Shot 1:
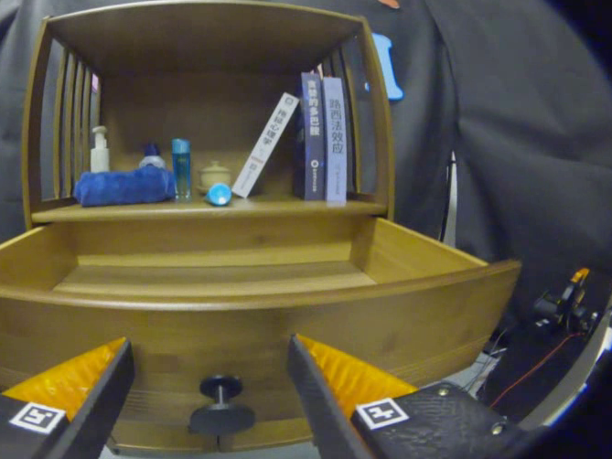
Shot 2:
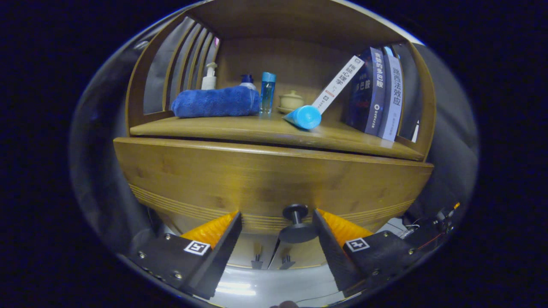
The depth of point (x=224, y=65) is 36.5cm.
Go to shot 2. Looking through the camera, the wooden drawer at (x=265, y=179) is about 12.8cm away.
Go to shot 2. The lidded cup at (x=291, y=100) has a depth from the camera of 34.8cm.
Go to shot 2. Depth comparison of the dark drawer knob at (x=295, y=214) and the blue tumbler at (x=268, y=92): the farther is the blue tumbler.
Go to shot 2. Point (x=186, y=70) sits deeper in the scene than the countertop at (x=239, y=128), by 7.7cm.
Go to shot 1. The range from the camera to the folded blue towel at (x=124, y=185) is 40.8cm.
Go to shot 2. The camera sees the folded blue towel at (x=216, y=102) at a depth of 21.2cm.
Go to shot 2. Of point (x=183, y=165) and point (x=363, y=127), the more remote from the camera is point (x=363, y=127).
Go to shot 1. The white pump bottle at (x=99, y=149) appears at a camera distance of 50.6cm.
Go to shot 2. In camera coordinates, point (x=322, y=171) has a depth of 12.6cm.
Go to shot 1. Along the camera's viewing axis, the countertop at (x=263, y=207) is 41.6cm out.
